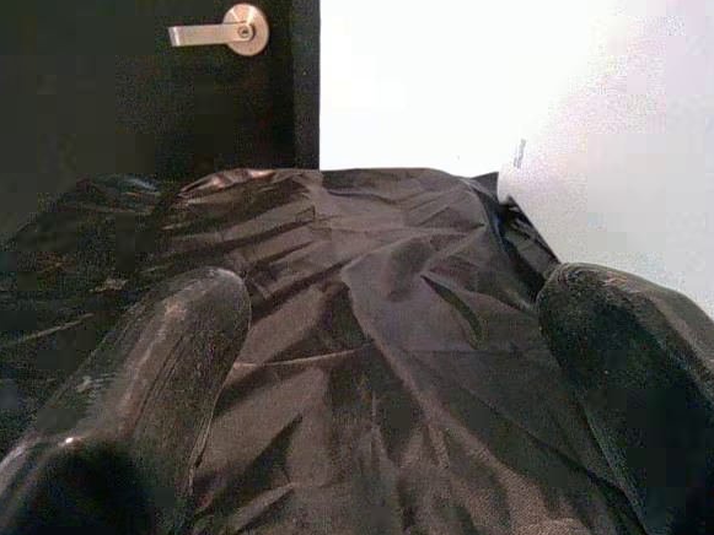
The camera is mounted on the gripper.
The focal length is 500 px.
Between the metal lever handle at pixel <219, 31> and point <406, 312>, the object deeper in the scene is the metal lever handle at pixel <219, 31>.
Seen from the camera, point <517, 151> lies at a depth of 50.9 centimeters.
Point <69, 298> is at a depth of 32.1 centimeters.
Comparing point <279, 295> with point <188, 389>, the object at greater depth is point <279, 295>.
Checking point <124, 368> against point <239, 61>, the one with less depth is point <124, 368>.
